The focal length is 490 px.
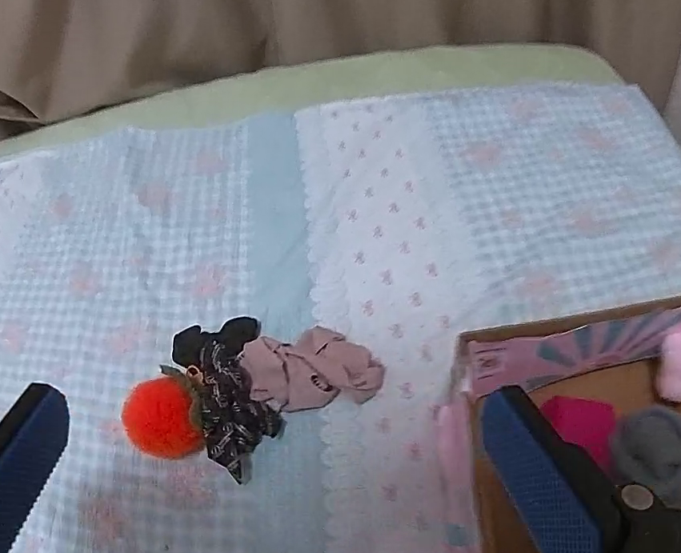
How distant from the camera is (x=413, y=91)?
0.680 meters

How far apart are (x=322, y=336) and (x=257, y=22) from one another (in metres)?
0.607

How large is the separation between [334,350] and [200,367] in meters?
0.124

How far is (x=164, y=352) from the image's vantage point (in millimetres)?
475

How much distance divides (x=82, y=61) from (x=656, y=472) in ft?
3.049

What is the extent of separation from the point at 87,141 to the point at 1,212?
182 millimetres

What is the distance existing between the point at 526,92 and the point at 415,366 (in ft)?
1.489

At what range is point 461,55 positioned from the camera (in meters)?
0.737

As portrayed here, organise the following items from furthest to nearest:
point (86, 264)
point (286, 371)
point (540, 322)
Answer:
point (86, 264), point (286, 371), point (540, 322)

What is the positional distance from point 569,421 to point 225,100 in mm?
650

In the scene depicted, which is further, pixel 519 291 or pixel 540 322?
pixel 519 291

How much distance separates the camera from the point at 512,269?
490 mm

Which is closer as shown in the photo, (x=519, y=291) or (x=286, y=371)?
(x=286, y=371)

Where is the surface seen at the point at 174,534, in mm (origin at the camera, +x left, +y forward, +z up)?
(137, 368, -227)

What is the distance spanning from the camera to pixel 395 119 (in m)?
0.640

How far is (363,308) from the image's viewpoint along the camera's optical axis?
48.5 cm

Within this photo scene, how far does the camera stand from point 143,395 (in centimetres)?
39.4

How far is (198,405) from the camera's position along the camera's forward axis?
398 millimetres

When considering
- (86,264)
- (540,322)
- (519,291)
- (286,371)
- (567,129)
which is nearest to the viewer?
(540,322)

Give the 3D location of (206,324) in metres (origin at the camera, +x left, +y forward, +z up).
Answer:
(0.137, 0.490, -0.050)

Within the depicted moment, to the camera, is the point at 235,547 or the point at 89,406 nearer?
the point at 235,547

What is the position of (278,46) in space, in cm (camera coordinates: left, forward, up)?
(10.1, 79.0, 40.3)

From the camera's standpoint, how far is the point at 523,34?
80.4cm
